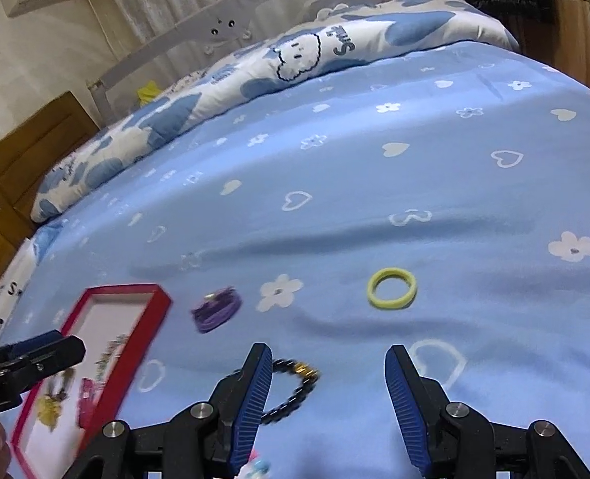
Order the white bed rail at (x=269, y=8) and pixel (x=170, y=79) by distance to the camera: which is closest?
white bed rail at (x=269, y=8)
Measure the straight-line distance from pixel (x=167, y=171) to the white bed rail at (x=269, y=8). In inches, please. Just the number.
42.6
Which of pixel (x=205, y=415) and pixel (x=167, y=171) is the camera farther from?
pixel (x=167, y=171)
the depth at pixel (x=372, y=227) in inches? Just the number.
10.8
distance from camera to pixel (x=391, y=17) in inches? Just the number.
29.8
